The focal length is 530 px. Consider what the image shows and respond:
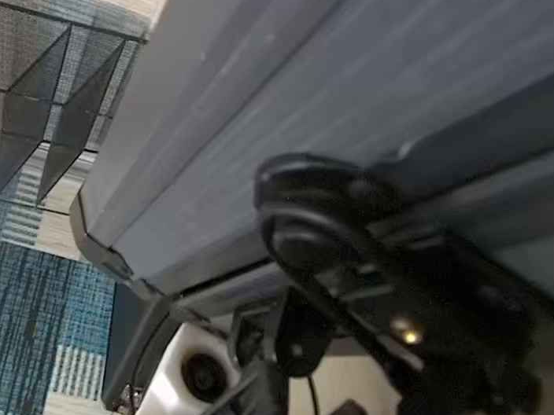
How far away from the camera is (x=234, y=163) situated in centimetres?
11.5

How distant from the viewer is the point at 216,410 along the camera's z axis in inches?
5.48

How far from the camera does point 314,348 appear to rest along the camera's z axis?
0.440ft

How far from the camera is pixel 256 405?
12.4 cm

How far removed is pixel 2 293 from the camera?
2.814 feet

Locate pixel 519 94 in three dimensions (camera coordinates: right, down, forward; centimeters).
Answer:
(2.9, -1.4, 7.5)

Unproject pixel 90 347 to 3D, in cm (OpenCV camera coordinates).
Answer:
(-32.8, 22.8, 90.4)

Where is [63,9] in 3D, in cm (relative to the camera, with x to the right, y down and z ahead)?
(-27.9, -24.4, 63.7)

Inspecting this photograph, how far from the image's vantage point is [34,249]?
906 millimetres

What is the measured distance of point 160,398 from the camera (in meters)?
0.214

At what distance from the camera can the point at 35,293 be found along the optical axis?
2.901 feet

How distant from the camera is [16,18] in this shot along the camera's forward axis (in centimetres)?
63.8
